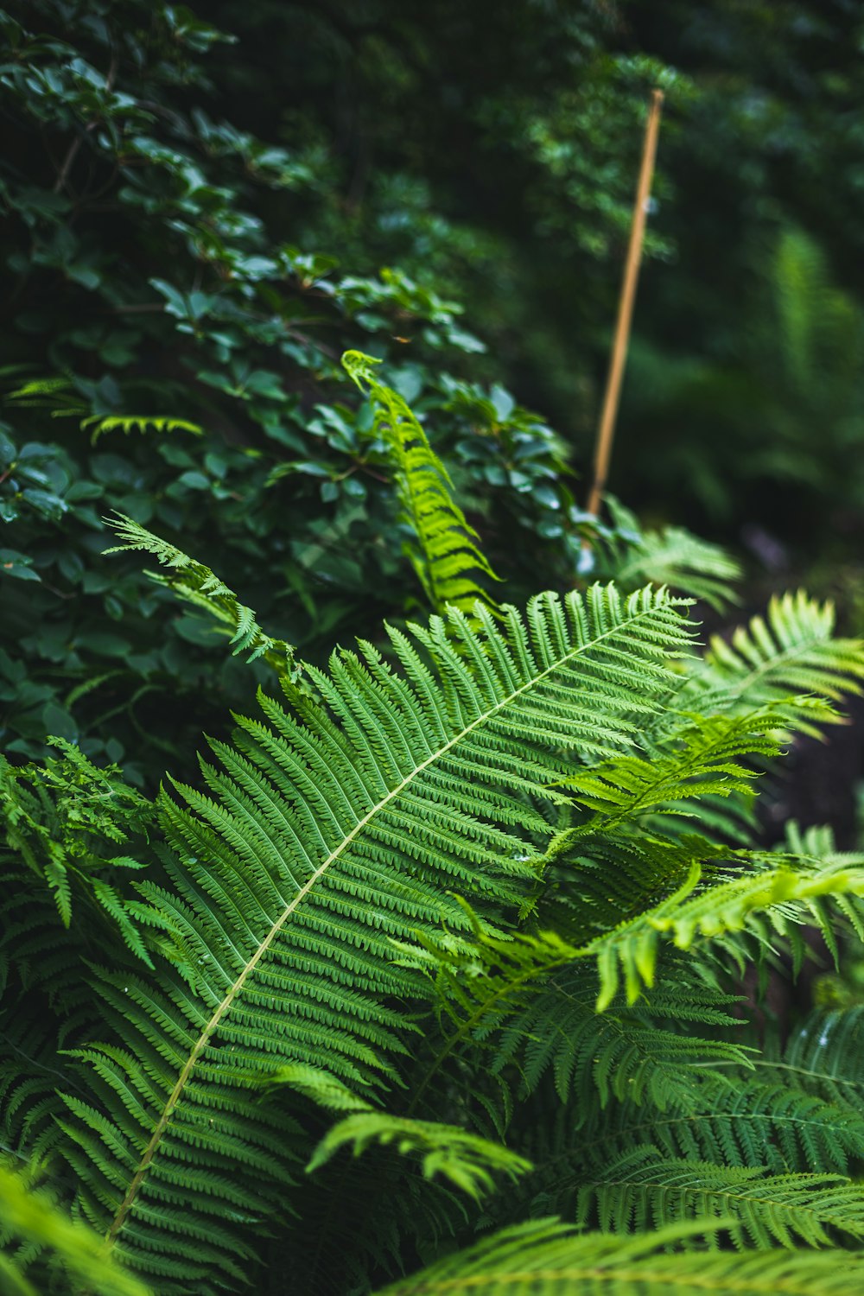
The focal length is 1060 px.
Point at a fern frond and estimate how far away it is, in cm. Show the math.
Pixel: (334, 899)
Opposite edges: (91, 1216), (594, 588)
Size in the image = sqrt((594 - 91)^2 + (1216 - 588)^2) = 805 px
True size ≈ 70.4 cm
Depth = focal length * true size / size in the image = 1060 * 70.4 / 805 = 92.7 cm
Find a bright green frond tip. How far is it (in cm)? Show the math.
Pixel: (425, 499)
Opposite edges: (360, 352), (472, 611)
Size in the image = sqrt((472 - 360)^2 + (611 - 352)^2) = 282 px
True size ≈ 30.6 cm
Depth = focal length * true size / size in the image = 1060 * 30.6 / 282 = 115.0 cm
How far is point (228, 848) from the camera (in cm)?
93.8
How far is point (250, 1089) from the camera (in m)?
0.861
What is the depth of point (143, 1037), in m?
0.889
